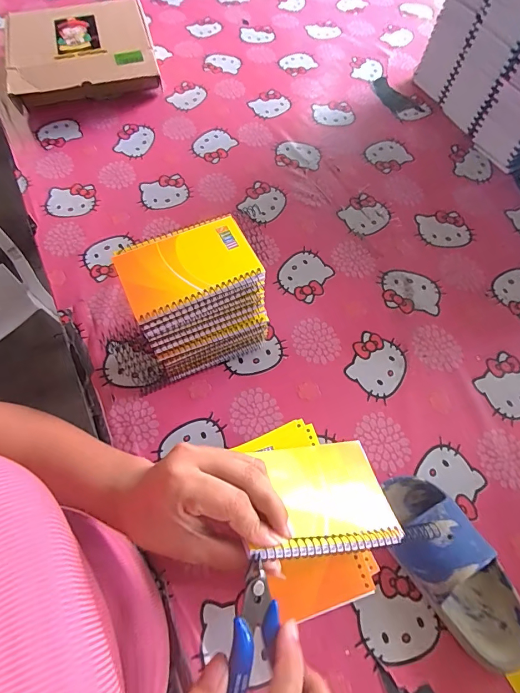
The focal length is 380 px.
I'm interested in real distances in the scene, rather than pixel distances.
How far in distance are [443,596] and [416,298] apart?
35.3cm

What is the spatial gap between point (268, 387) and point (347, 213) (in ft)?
1.068

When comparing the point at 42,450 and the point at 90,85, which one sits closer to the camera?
the point at 42,450

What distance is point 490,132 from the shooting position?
66.1 cm

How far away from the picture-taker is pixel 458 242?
23.78 inches

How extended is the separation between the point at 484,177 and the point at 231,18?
69.1cm

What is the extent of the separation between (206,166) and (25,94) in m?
0.351

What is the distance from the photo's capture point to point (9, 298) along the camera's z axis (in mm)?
1168

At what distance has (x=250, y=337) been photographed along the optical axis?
0.464 metres

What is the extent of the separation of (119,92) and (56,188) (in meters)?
0.248

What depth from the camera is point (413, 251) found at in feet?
1.943

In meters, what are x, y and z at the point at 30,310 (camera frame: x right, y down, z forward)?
(-0.730, -0.116, 1.172)

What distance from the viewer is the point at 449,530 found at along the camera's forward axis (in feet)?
1.290

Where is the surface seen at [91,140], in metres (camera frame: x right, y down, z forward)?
(-0.311, -0.380, 0.664)

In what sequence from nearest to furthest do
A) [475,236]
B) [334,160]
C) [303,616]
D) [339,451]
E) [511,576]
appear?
[303,616]
[339,451]
[511,576]
[475,236]
[334,160]

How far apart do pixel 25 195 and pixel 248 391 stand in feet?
1.642

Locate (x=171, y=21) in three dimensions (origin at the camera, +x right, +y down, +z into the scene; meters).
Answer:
(-0.210, -0.775, 0.849)

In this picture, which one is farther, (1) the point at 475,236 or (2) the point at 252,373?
(1) the point at 475,236

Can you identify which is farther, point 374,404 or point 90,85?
point 90,85

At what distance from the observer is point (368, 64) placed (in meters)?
0.790

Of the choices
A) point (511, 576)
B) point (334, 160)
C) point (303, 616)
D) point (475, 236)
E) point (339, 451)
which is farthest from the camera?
point (334, 160)

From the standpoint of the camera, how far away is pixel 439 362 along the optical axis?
20.30 inches

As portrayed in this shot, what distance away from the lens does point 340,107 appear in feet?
2.399
